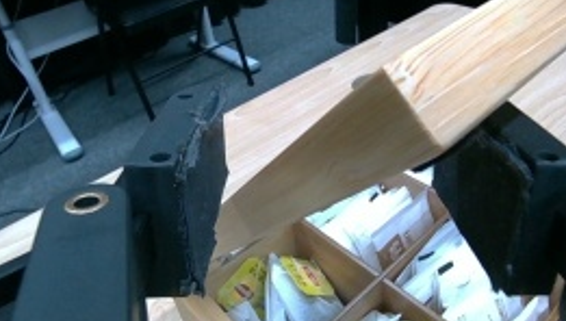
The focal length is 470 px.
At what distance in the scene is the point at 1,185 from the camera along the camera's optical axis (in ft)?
5.268

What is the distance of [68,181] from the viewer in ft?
5.181

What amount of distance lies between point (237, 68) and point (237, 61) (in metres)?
0.028

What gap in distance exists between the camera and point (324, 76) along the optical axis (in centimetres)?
55.4

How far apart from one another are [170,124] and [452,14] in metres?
0.644

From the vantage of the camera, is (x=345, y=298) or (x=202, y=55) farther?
(x=202, y=55)

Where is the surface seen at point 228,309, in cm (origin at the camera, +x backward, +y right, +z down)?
(-25.3, -2.8, 7.7)

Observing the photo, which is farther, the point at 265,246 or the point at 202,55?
the point at 202,55

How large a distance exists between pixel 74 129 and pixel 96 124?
81 mm

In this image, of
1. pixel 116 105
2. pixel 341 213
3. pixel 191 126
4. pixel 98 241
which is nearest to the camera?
pixel 98 241

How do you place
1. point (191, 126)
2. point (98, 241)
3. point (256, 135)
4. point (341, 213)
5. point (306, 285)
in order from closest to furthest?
point (98, 241) < point (191, 126) < point (306, 285) < point (341, 213) < point (256, 135)

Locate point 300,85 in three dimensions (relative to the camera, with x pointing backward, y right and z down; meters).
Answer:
(-0.546, 0.021, -0.088)

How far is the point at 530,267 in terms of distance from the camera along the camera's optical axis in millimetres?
82

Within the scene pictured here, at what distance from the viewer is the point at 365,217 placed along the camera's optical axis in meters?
0.283

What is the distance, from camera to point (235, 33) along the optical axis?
6.067 ft

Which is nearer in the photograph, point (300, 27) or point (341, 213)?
point (341, 213)

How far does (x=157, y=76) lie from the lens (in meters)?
2.079

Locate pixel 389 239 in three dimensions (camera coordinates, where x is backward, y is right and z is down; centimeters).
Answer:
(-26.7, 6.0, 4.4)

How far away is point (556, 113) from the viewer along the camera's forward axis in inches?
17.29

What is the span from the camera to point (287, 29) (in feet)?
7.569

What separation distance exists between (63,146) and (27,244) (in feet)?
4.572

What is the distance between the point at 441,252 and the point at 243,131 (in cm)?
28.6

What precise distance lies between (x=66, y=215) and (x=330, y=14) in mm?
2461
